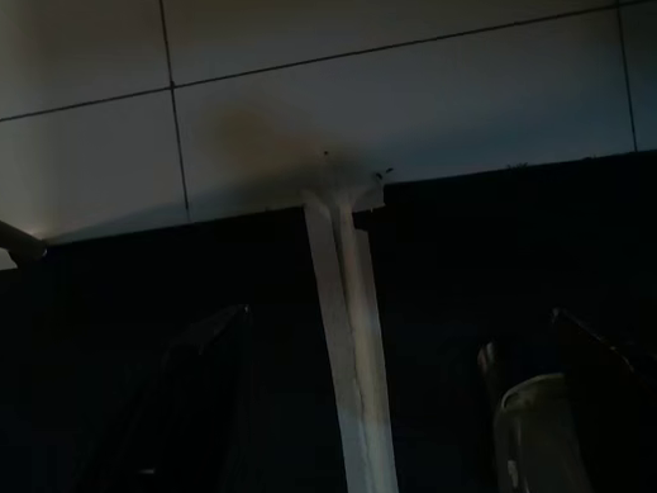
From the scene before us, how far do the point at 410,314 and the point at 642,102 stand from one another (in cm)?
36.7

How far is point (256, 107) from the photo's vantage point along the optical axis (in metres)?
0.664

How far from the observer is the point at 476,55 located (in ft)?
2.014

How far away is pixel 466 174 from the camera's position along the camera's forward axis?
1.997 ft

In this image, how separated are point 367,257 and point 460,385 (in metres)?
0.189

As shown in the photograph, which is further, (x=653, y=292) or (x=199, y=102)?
(x=199, y=102)

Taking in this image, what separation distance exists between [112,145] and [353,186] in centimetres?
32.7

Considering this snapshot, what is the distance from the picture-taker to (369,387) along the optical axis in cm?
62.0

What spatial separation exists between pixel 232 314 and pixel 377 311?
1.743ft

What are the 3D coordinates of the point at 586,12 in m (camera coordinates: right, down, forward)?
(0.305, -0.276, 0.593)

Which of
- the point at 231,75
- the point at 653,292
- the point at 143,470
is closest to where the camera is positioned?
the point at 143,470

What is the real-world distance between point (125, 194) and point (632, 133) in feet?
2.068

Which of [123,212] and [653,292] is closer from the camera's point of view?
[653,292]

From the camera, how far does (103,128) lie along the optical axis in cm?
70.0

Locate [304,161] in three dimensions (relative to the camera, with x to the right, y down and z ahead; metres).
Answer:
(-0.029, -0.105, 0.648)

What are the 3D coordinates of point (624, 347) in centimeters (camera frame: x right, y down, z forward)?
(5.0, 1.7, 8.3)

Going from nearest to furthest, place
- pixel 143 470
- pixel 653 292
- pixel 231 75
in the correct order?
pixel 143 470 < pixel 653 292 < pixel 231 75

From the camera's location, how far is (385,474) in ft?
2.020

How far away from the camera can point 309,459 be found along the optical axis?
2.076 feet

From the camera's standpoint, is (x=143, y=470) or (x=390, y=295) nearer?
(x=143, y=470)

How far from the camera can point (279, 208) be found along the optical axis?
2.134ft

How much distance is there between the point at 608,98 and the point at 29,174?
0.741 metres

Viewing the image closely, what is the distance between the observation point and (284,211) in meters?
0.649
